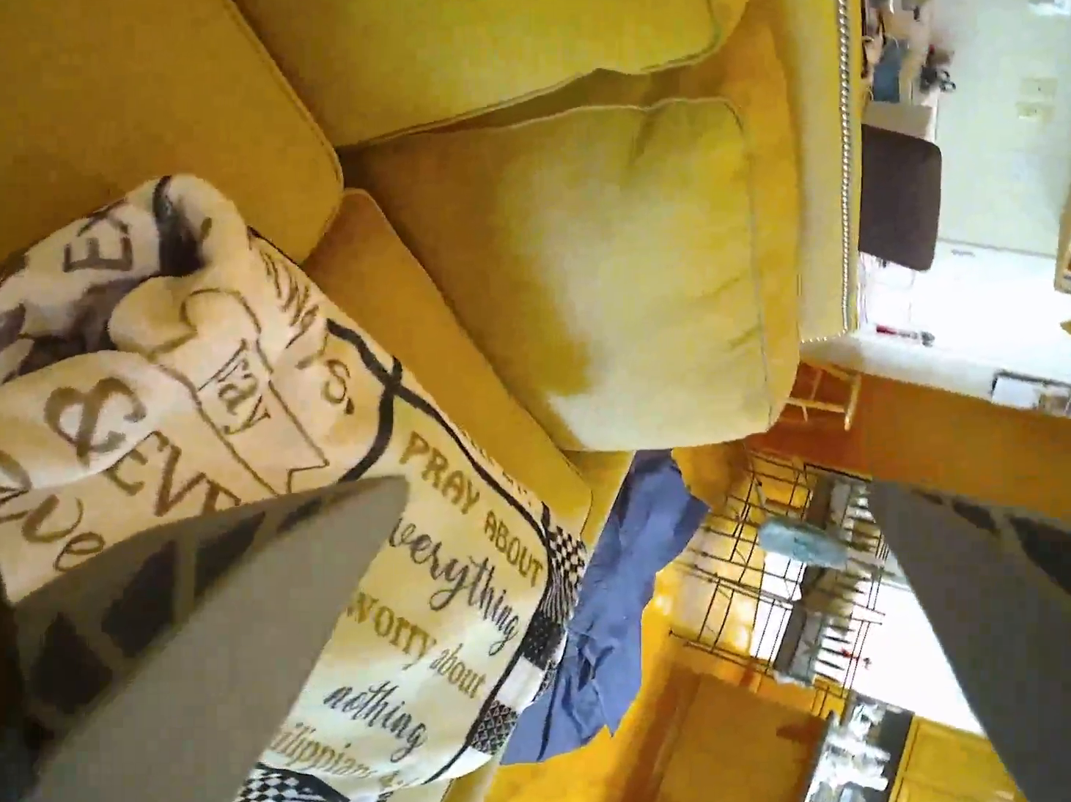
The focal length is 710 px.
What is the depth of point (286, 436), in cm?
41.4
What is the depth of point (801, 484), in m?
3.845
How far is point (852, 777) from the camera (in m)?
3.564
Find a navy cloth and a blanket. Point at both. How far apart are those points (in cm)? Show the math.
Navy cloth: at (655, 513), depth ≈ 296.7 cm
Blanket: at (153, 367), depth ≈ 28.2 cm
Gap across the image ≈ 93.0 cm
Depth gap = 296.7 − 28.2 = 268.5 cm
Distance = √(gap across the image² + depth gap²) = √(93.0² + 268.5²) = 284.2 cm
